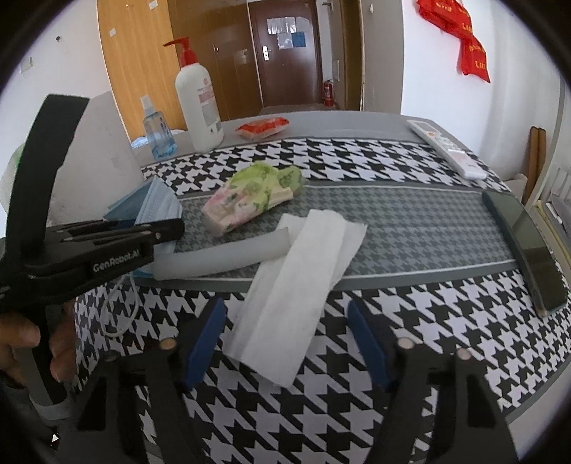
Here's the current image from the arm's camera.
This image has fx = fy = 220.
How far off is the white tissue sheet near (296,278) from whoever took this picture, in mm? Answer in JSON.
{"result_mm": 120}
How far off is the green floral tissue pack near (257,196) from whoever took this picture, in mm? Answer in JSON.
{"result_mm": 167}
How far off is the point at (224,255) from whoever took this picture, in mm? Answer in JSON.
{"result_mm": 148}
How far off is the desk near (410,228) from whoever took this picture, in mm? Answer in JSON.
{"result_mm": 160}
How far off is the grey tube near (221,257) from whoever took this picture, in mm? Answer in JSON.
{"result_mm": 148}
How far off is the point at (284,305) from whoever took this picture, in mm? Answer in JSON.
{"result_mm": 110}
